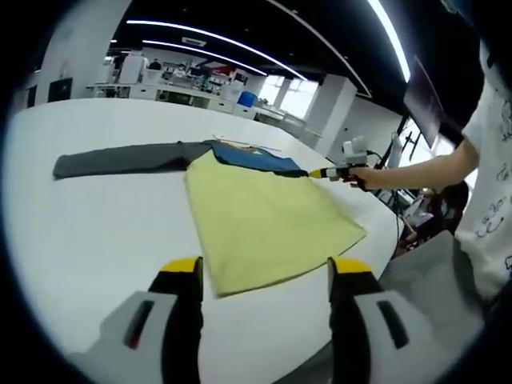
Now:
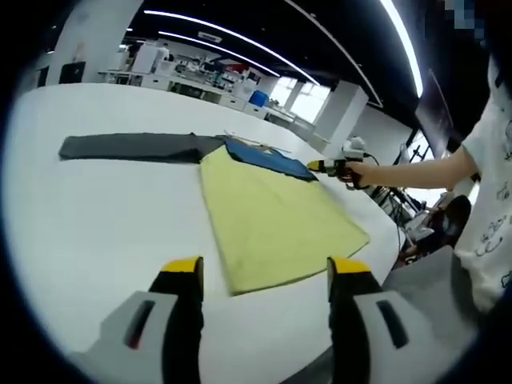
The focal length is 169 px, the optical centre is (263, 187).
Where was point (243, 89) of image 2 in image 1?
[231, 90]
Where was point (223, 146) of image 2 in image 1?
[210, 151]
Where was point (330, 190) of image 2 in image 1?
[322, 186]
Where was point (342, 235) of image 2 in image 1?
[335, 230]
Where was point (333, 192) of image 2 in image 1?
[325, 187]
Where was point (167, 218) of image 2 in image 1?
[156, 227]
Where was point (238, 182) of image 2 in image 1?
[225, 186]
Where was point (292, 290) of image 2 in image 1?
[283, 289]
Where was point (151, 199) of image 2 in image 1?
[141, 210]
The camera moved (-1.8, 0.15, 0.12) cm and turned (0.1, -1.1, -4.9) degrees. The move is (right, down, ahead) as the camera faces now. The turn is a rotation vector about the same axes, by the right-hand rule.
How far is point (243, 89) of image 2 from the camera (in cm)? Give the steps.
Same point in image 1: (231, 90)
Lens distortion: too large to triangulate
Depth by eye ≈ 229.9 cm
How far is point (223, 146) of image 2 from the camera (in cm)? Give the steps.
Same point in image 1: (210, 151)
Lens distortion: small
With the camera's turn undone = (210, 151) rotated by (-0.1, 1.1, 4.9) degrees = (217, 147)
Parallax in x = 217 − 223 = -6 px, too small to triangulate
Depth by eye ≈ 40.9 cm
